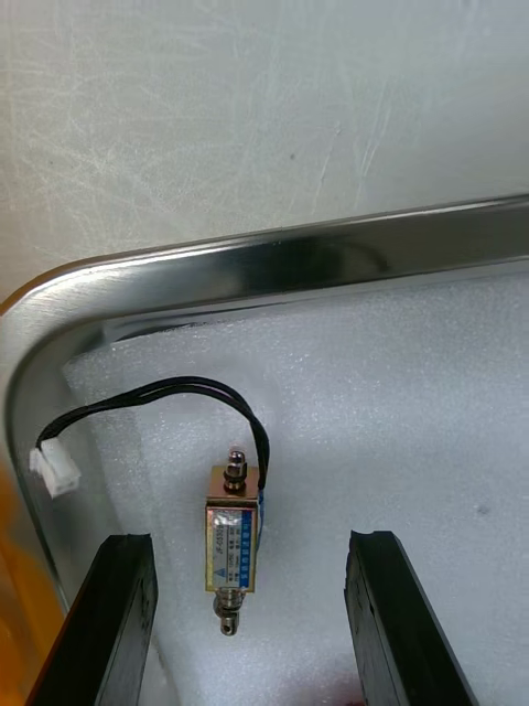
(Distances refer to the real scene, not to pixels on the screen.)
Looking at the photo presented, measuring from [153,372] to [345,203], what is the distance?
0.07 m

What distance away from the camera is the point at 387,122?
0.10 meters

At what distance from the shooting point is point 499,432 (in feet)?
0.40

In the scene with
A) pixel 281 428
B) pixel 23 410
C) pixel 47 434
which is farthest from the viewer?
pixel 281 428

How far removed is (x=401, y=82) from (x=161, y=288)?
0.07m

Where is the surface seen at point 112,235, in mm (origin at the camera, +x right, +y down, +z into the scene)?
(-36, -27, 110)

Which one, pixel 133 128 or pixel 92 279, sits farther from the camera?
pixel 133 128

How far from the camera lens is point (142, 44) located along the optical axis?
0.325 ft

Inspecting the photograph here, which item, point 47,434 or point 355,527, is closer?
point 47,434

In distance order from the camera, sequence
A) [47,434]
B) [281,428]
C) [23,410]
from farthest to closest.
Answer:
[281,428], [23,410], [47,434]

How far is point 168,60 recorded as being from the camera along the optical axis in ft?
0.33

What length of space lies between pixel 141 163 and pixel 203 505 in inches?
3.73

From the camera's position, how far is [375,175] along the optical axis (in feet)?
0.35

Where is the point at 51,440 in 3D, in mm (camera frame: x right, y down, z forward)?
(-35, 17, 73)

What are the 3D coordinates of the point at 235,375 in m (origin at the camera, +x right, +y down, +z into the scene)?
(-0.005, 0.009, 0.116)

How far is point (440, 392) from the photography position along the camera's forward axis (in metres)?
0.12

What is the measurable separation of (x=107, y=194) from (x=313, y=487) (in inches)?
3.81

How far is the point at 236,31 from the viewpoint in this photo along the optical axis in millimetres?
98

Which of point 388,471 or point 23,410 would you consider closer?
point 23,410

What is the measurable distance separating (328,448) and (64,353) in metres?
0.07

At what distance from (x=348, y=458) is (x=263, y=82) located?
99 mm

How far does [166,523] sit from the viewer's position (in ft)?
0.42

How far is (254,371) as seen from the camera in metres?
0.12
